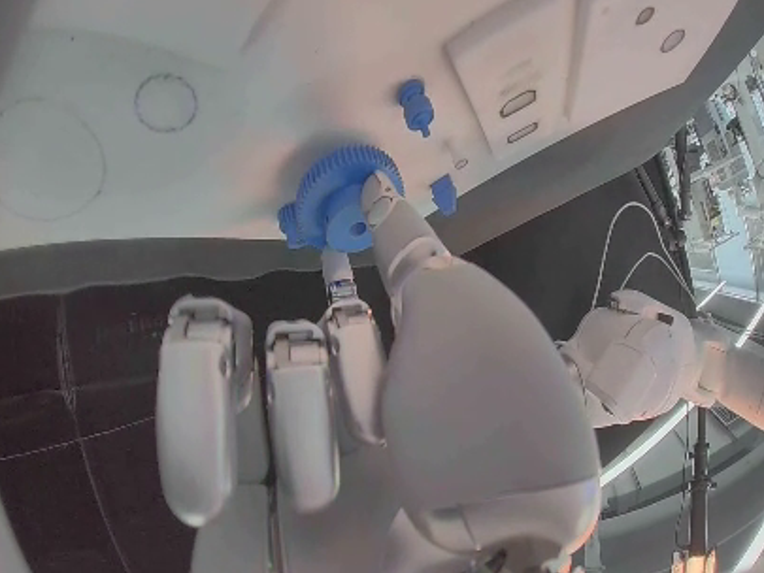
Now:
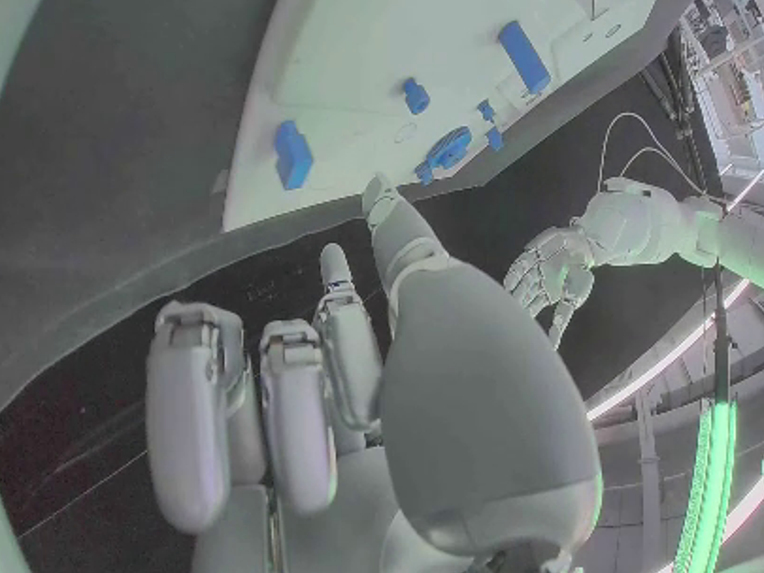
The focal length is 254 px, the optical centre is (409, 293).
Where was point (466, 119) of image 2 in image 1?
[377, 126]
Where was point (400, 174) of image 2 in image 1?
[248, 218]
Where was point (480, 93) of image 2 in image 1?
[396, 40]
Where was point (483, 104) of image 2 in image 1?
[411, 87]
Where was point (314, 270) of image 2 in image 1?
hidden
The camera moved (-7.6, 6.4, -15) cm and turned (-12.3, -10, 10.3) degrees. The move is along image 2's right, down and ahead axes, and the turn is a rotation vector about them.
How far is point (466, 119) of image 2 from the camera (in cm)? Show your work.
Match in image 1: (377, 126)
Lens distortion: too large to triangulate
Depth ≈ 25.8 cm
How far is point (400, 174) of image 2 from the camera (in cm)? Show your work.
Match in image 1: (248, 218)
Lens distortion: too large to triangulate
Depth ≈ 30.0 cm
